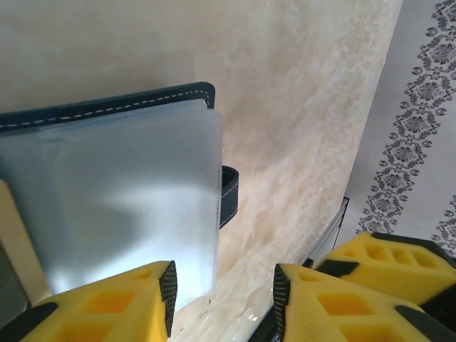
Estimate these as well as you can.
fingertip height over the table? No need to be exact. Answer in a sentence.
The fingertips are 50 mm off the table.

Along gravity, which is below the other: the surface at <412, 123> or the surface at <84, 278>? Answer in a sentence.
The one that's lower is the surface at <84, 278>.

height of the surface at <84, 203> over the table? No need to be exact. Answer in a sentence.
Measured up from the table, the surface at <84, 203> is at 17 mm.

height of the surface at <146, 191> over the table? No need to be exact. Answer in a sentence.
Measured up from the table, the surface at <146, 191> is at 20 mm.

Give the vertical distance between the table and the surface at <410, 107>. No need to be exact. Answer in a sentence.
Relative to the table, the height of the surface at <410, 107> is 54 mm.

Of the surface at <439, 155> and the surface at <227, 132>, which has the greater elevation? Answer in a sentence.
The one that's higher is the surface at <439, 155>.

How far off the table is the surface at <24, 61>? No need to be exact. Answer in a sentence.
Measured up from the table, the surface at <24, 61> is at 0 mm.

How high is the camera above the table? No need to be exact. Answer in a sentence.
The lens's height over the table is 87 mm.

